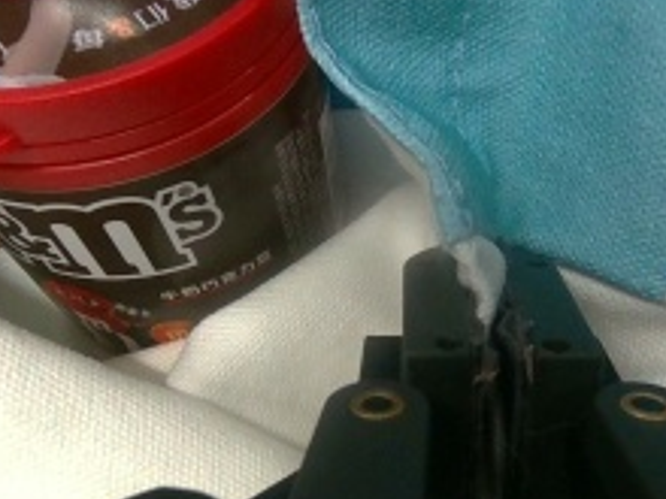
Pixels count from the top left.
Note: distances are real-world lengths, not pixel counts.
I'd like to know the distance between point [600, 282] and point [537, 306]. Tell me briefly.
About 20 mm.
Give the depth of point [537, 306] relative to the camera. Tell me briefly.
The camera is 79 mm from point [537, 306].
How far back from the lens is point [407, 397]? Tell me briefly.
Somewhere near 69 mm.
